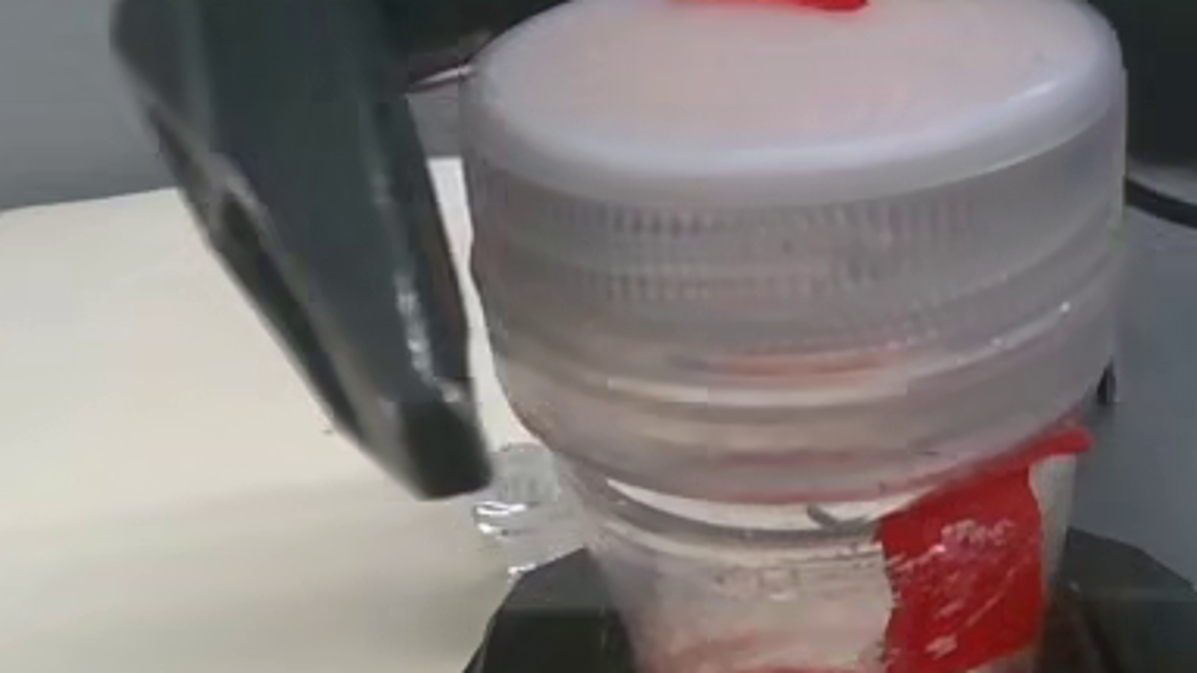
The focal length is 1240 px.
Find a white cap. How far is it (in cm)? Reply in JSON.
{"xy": [793, 250], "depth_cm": 5.6}
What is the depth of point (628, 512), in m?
0.067
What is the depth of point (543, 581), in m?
0.076
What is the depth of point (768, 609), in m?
0.068
